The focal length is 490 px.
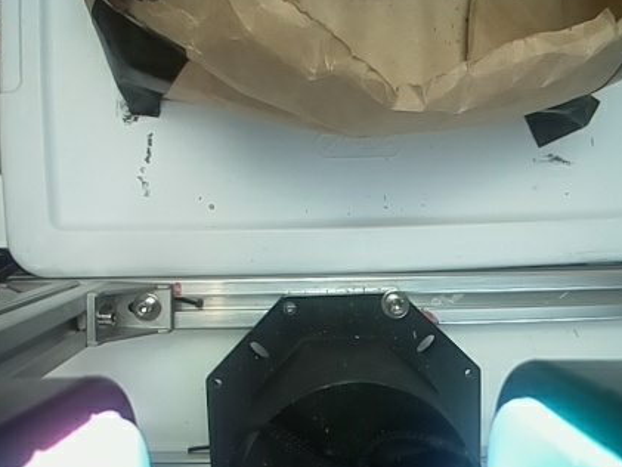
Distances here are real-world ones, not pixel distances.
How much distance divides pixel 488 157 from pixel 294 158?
11.9 centimetres

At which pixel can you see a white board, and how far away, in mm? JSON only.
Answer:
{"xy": [353, 191], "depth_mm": 295}

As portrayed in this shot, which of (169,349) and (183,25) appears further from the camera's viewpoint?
(169,349)

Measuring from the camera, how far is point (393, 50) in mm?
285

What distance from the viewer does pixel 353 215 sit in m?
0.295

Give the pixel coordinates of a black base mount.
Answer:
(346, 408)

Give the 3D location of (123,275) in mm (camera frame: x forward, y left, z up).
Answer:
(290, 113, -25)

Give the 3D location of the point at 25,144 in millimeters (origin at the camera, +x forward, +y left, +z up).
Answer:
(278, 168, 53)

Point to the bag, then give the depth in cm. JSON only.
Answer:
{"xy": [339, 68], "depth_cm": 15.9}

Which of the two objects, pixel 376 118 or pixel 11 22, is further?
pixel 11 22

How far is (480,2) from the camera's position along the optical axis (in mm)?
283

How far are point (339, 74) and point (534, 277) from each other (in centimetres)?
20.9

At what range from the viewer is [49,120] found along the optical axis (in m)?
0.278

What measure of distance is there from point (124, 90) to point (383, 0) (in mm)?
157

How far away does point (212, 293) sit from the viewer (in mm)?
292

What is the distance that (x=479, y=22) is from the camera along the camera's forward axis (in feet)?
0.930

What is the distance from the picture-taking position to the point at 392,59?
0.935 feet

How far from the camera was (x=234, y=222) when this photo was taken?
29.0 cm

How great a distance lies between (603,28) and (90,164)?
10.32 inches
